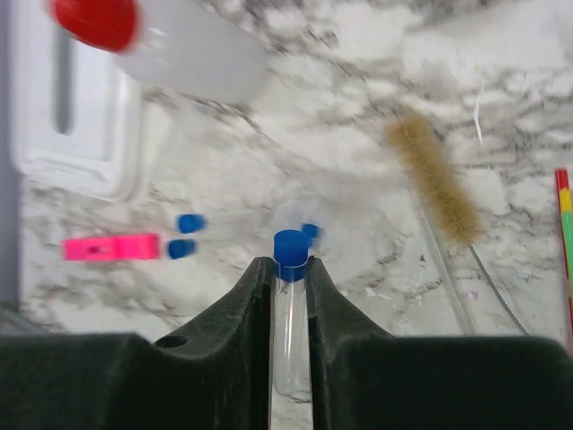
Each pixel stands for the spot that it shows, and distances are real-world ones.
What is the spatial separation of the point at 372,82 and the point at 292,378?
0.787 feet

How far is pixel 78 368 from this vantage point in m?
0.03

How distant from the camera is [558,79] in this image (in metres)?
0.21

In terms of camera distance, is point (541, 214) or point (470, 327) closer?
point (541, 214)

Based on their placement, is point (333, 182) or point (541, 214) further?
point (333, 182)

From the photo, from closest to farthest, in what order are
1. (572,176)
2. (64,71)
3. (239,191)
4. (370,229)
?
(572,176) → (370,229) → (239,191) → (64,71)

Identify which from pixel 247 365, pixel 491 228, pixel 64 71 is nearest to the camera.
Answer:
pixel 247 365

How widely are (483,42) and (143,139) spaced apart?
30.7 cm

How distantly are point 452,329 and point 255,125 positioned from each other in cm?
21.2

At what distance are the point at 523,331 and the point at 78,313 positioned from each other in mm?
467

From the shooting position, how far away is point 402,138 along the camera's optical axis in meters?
0.26

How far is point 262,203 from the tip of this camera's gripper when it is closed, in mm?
176

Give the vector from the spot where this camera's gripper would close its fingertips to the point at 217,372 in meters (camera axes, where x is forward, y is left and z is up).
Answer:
(-0.098, 0.011, -0.001)

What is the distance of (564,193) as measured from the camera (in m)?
0.21

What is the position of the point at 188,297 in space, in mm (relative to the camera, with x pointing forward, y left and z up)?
(376, 93, -79)

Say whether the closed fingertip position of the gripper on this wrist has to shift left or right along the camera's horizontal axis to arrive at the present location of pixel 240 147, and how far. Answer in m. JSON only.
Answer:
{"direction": "left", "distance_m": 0.040}

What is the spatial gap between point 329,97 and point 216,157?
0.379ft

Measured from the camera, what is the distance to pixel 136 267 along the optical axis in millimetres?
412

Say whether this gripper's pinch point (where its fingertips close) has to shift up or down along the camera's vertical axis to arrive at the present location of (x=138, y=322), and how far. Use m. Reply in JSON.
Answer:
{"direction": "down", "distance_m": 0.095}

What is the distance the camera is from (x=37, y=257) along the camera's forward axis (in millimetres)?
512

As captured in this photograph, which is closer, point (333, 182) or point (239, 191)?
point (333, 182)

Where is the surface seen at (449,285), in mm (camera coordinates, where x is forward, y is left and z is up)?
(250, -108, -46)

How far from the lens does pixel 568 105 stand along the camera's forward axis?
209mm

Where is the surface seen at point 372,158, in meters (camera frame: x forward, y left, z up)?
(0.270, -0.061, 0.040)

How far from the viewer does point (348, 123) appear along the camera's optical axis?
27.8cm

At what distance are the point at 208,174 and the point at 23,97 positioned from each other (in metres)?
0.29

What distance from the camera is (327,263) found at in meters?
0.29
